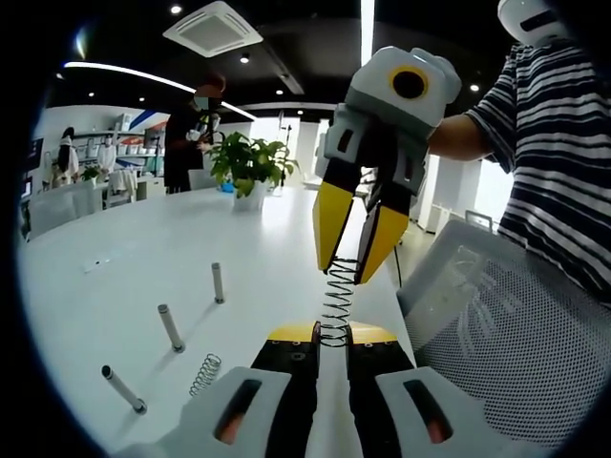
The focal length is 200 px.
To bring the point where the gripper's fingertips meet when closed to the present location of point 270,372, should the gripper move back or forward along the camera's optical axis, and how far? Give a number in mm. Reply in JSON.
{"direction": "back", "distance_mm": 57}

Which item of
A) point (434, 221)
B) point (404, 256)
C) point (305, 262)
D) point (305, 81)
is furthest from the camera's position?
point (434, 221)

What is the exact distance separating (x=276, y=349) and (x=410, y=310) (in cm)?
29.1

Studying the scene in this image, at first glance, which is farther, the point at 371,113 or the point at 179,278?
the point at 179,278

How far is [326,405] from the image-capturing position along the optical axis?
0.431 ft

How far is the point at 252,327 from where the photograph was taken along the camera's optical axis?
216 millimetres

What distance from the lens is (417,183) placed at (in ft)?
0.412

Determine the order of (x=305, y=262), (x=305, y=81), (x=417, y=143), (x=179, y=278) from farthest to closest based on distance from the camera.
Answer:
1. (x=305, y=81)
2. (x=305, y=262)
3. (x=179, y=278)
4. (x=417, y=143)

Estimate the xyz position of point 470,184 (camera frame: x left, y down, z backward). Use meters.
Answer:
(-3.160, -1.015, -3.357)

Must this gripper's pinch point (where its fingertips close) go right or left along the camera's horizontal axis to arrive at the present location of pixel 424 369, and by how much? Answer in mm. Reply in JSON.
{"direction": "right", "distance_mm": 34}

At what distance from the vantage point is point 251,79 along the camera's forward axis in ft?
10.207

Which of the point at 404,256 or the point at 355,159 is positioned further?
the point at 404,256

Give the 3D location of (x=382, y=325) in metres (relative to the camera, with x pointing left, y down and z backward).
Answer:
(-0.085, 0.131, -0.252)

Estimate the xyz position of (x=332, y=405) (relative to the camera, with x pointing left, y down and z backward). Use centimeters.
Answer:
(-1.0, 15.6, -13.2)

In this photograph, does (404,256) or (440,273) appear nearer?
(440,273)

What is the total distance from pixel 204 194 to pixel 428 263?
1214mm

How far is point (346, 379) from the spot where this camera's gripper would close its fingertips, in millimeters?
104

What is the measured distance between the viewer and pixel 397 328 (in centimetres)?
24.7

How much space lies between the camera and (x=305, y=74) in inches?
118.28

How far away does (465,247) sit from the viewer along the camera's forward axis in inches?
10.00

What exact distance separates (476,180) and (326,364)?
4.560m

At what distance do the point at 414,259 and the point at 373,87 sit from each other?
2.871 meters

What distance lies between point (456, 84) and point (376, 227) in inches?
5.43

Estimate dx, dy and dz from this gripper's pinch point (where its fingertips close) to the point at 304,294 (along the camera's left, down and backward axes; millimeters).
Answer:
(31, 39, -191)

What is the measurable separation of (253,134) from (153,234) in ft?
17.304

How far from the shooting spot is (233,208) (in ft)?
2.601

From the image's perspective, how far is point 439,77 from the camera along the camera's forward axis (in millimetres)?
91
